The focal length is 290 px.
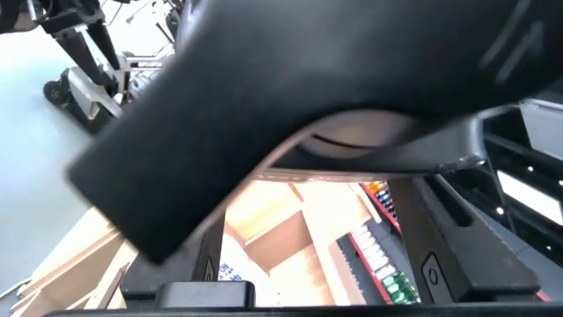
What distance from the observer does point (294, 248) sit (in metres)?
0.936

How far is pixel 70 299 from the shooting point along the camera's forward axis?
0.859 metres

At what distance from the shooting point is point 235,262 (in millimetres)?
566

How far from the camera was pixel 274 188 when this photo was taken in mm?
894

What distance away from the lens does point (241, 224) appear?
2.992ft
